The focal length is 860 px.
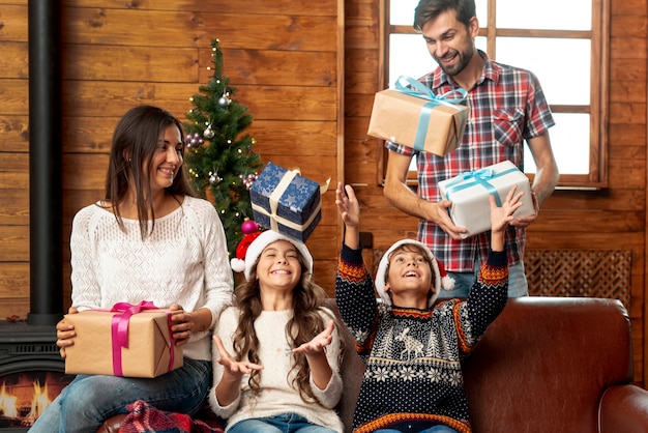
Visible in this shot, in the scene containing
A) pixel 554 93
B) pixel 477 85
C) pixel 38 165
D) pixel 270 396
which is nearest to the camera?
pixel 270 396

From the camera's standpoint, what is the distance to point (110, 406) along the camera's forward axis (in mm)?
2010

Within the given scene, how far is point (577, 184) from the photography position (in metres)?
4.32

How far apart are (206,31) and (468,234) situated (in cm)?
216

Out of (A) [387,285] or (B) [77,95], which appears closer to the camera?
(A) [387,285]

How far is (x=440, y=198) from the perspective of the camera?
106 inches

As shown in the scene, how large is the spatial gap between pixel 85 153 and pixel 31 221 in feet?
1.67

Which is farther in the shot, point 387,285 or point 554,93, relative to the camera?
point 554,93

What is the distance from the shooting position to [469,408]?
2.29 m

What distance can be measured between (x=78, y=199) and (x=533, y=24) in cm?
242

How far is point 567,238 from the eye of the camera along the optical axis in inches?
170

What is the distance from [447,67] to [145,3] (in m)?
1.93

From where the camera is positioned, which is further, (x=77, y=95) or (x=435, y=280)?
(x=77, y=95)

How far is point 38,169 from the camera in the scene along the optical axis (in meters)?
3.65

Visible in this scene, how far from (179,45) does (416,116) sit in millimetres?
2110

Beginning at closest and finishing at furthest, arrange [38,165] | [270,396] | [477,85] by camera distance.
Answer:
1. [270,396]
2. [477,85]
3. [38,165]

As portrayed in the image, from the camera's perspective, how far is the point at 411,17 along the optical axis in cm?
430

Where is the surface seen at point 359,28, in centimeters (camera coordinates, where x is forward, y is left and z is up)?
(422, -17, 92)

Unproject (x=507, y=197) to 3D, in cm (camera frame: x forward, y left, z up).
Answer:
(222, -47, 5)

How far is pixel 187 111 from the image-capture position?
4.03m

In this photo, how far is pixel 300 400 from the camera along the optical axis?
7.32ft

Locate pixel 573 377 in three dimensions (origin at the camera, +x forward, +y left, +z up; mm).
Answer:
(2318, -672, -433)

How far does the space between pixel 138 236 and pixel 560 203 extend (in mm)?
2641
